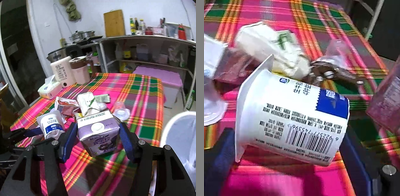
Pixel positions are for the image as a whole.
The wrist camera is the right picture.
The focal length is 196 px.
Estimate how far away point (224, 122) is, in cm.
18.1
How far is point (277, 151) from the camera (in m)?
0.113
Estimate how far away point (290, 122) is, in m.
0.104
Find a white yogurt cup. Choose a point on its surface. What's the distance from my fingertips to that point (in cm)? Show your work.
Where the fingertips would meet: pixel (286, 130), depth ≈ 13.1 cm
White yogurt cup: pixel (293, 115), depth ≈ 10.5 cm
Forward = object depth - fingertip depth = 10.5 - 13.1 = -2.6 cm
Right of the fingertips ≈ 0.4 cm
Down from the fingertips ≈ -1.6 cm
Distance = √(forward² + right² + down²) = √((-2.6)² + 0.4² + (-1.6)²) = 3.1 cm
